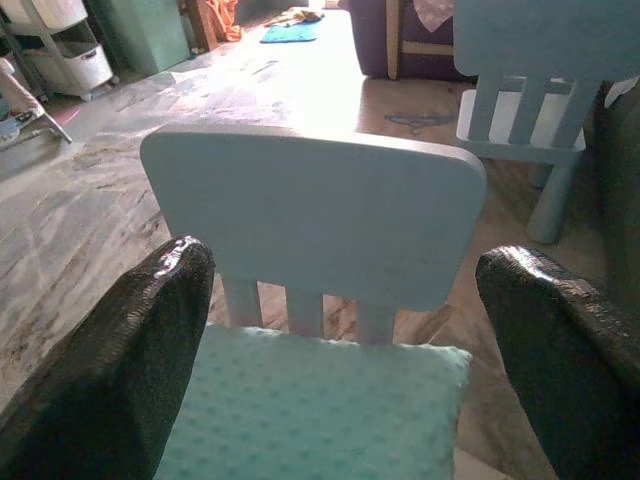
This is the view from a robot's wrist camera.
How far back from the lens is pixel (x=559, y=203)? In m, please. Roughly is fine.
I'd say 1.04 meters.
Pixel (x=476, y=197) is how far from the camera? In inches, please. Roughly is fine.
The camera is 14 inches from pixel (x=476, y=197).
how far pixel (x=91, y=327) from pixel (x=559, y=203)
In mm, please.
1180 millimeters or so.
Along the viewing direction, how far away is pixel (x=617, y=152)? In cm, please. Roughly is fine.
Close to 89 centimeters.
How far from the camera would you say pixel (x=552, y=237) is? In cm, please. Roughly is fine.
Looks like 111 centimeters.
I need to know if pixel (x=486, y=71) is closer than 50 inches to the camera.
Yep.
